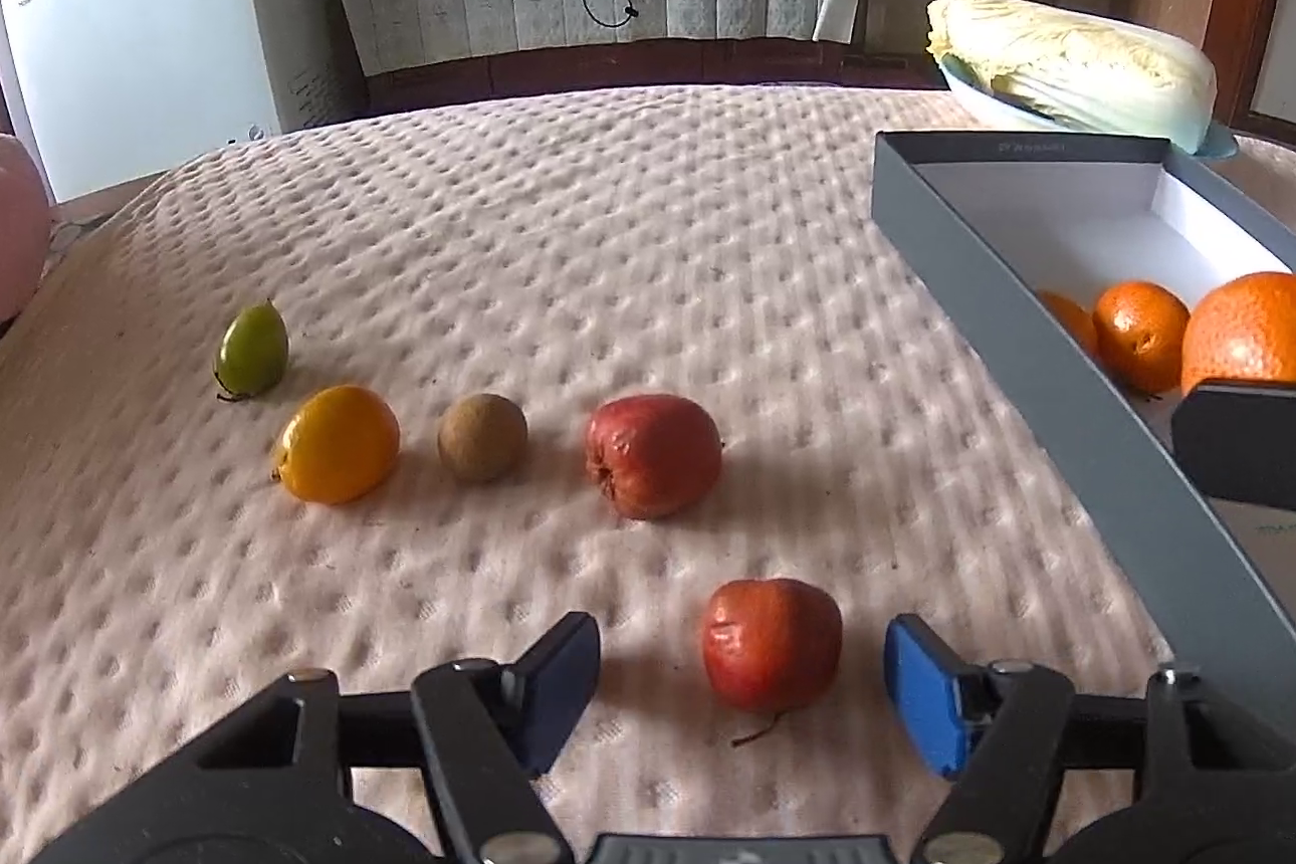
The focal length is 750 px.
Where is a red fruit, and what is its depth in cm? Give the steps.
Position in the image: (653, 452)
Edges: (585, 461), (722, 452)
Span in the image = sqrt((722 - 585)^2 + (461 - 452)^2) = 137 px
True span: about 3.5 cm
Depth = focal length * true span / span in the image = 750 * 3.5 / 137 = 19.2 cm
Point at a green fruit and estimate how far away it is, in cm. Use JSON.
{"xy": [251, 361], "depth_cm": 22.6}
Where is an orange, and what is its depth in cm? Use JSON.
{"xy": [341, 443], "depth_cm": 18.9}
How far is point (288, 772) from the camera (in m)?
0.07
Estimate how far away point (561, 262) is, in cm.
29.5
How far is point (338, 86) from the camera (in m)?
1.56
